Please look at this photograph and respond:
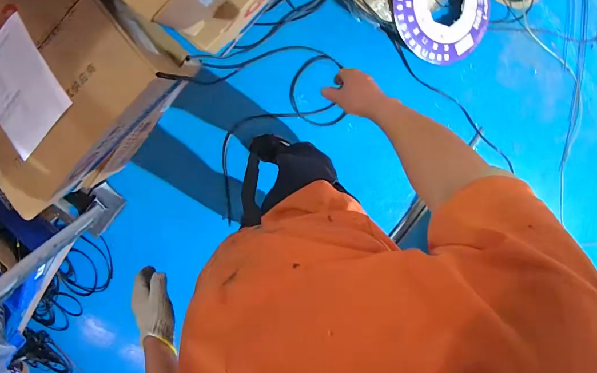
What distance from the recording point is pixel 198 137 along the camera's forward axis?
1.221 metres

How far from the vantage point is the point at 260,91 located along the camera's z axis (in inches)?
46.70

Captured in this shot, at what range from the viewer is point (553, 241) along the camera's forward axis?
7.64 inches

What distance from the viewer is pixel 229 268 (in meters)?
0.366

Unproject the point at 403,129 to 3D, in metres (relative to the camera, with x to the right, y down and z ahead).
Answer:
(0.143, -0.075, 0.459)

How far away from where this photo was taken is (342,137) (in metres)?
1.283

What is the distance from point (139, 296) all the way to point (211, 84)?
2.727ft

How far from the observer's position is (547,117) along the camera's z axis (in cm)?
132.5

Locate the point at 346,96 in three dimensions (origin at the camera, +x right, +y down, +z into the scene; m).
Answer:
(0.076, -0.141, 0.541)

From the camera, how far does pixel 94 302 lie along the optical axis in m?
1.339

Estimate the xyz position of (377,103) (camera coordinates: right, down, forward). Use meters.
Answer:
(0.118, -0.122, 0.506)

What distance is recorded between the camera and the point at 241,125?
121.4 centimetres

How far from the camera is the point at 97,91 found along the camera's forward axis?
63.0 centimetres

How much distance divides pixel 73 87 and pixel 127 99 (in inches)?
5.50
